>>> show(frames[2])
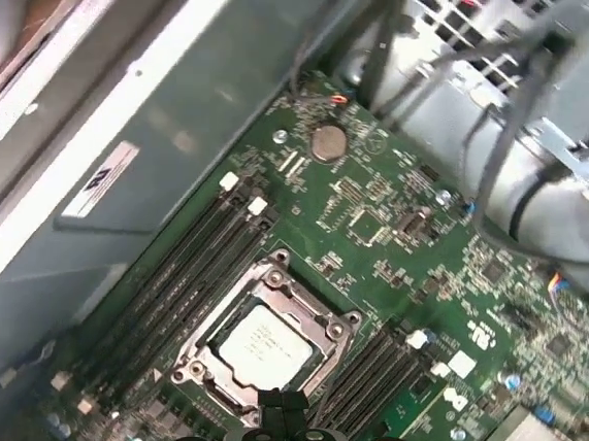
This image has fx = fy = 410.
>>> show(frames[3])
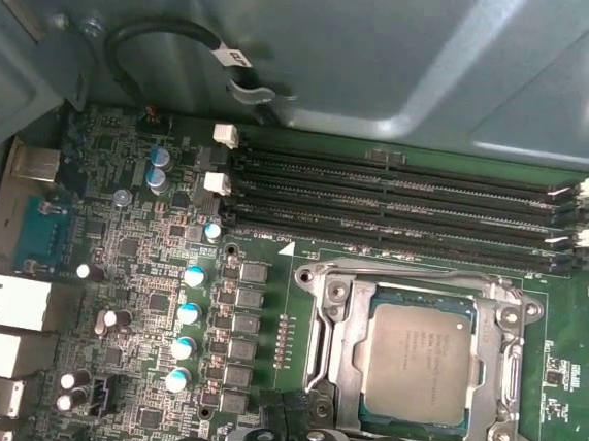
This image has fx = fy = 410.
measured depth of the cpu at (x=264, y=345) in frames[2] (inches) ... 9.3
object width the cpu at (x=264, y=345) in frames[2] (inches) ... 1.8
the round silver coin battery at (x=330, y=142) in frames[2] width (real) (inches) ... 0.8
